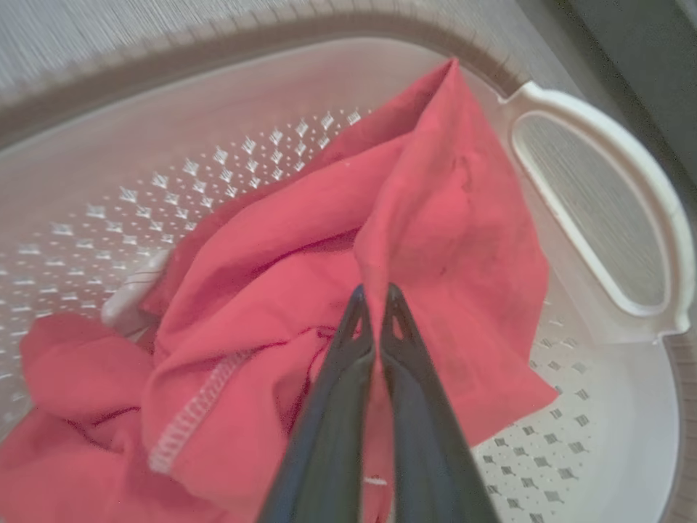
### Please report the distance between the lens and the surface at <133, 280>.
I'd estimate 189mm.

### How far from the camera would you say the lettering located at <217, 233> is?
I can't see the lettering here.

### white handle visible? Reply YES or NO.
YES

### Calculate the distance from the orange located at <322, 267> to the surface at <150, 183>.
I'd need a view that shows the orange, and this one doesn't.

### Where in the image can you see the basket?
<108, 182>

